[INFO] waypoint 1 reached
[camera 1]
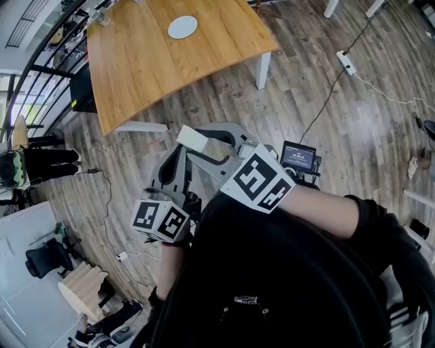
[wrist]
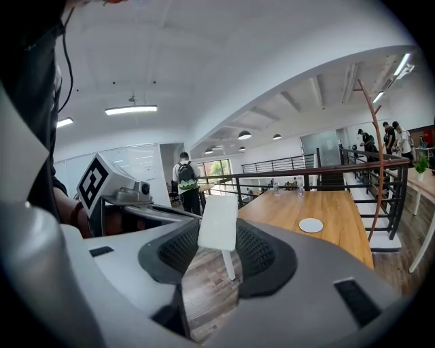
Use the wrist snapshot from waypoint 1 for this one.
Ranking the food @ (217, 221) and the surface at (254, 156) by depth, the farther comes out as the surface at (254, 156).
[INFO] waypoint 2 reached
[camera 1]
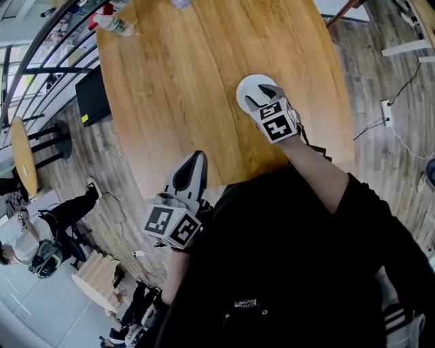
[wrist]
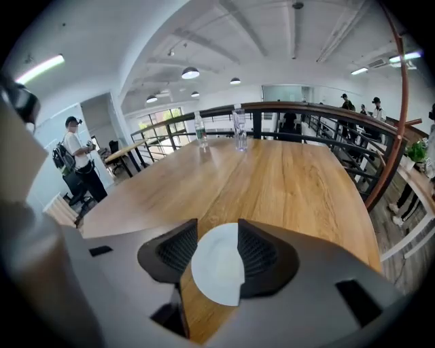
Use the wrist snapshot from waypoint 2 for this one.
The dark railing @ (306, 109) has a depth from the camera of 0.46 m.
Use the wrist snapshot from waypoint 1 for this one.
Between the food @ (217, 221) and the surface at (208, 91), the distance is 2.94 m.
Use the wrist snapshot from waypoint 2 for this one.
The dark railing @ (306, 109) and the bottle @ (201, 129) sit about 0.67 m from each other.
